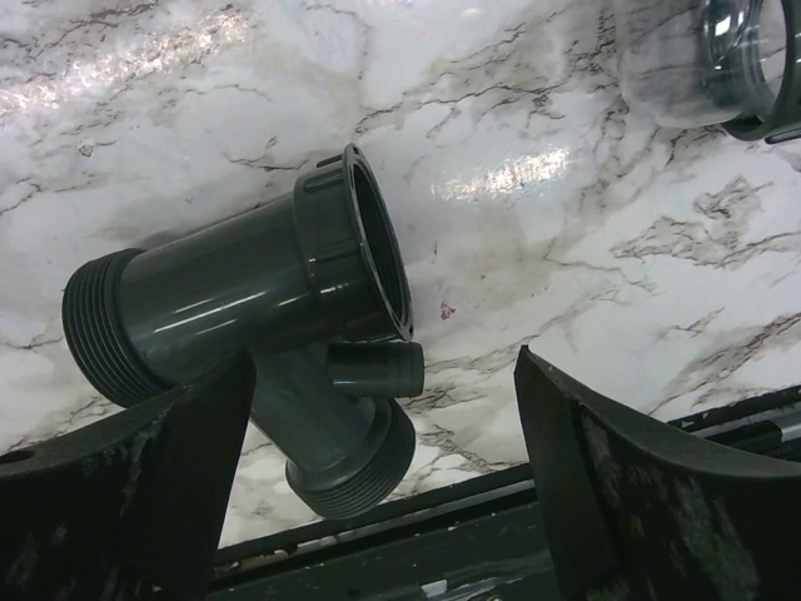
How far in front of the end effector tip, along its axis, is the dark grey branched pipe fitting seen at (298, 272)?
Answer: About 2.2 cm
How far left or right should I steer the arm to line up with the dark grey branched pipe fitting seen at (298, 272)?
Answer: Left: 2.5 cm
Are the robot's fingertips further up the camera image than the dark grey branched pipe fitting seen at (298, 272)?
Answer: No
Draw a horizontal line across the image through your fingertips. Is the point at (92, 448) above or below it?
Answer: Below
